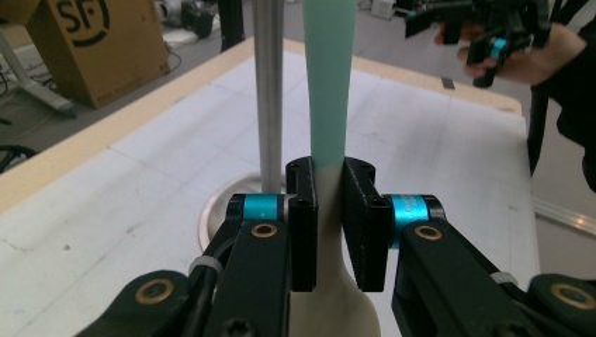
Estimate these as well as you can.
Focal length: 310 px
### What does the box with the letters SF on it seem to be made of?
It seems to be made of brown cardboard.

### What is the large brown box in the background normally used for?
Packing and shipping goods.

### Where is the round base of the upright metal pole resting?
It is resting on the white tabletop.

### Report the point-to-point distance between the spot at pixel (353, 304) and the spot at pixel (336, 309). Give it in mm.
7 millimetres

### So how far is the spot at pixel (173, 65) from the spot at pixel (328, 77)? Give it in mm.
2160 millimetres

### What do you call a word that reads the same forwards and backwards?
It is called a palindrome.

### Camera distance of the spot at pixel (328, 77)? Give it in mm.
85 millimetres

